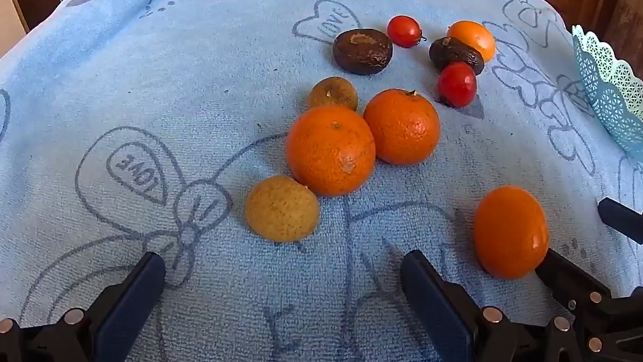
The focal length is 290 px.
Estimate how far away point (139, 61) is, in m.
0.194
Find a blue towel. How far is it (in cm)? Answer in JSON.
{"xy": [142, 101], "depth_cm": 16.7}
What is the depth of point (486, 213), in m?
0.097
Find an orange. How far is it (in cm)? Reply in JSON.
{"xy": [473, 38], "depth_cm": 16.8}
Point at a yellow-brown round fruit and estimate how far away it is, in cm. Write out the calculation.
Position in the image: (282, 208)
Endpoints: (249, 191), (313, 230)
Span in pixels = √((313 − 249)² + (230 − 191)²) = 75 px
True span ≈ 2.8 cm
Depth = focal length × true span / span in pixels = 290 × 2.8 / 75 = 10.8 cm
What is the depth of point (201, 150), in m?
0.142
